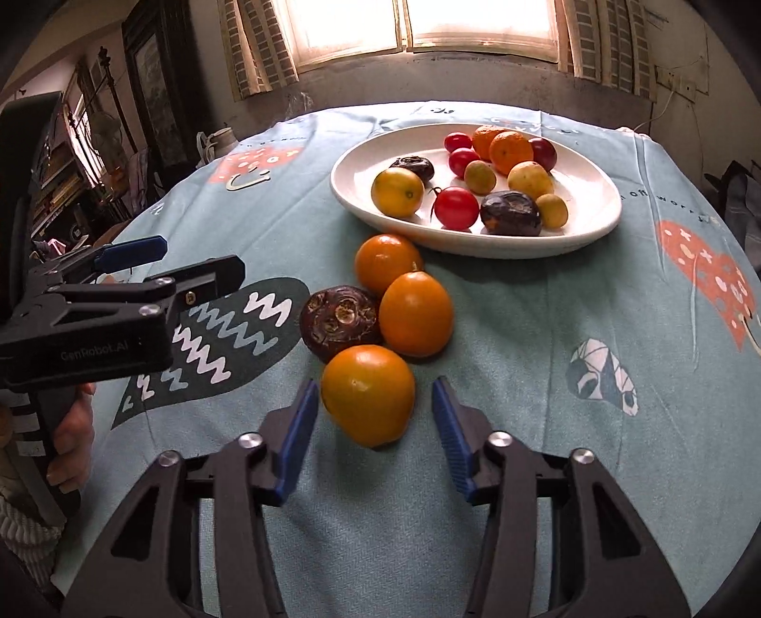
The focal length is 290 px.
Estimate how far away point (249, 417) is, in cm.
13.3
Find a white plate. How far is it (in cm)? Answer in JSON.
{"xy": [590, 194], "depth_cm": 19.4}
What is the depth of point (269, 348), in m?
0.16
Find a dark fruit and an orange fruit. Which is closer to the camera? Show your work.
Dark fruit: at (508, 213), depth ≈ 16.2 cm
Orange fruit: at (365, 385), depth ≈ 10.4 cm
Depths: 10.4 < 16.2
Closer to the camera: orange fruit
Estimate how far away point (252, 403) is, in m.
0.14
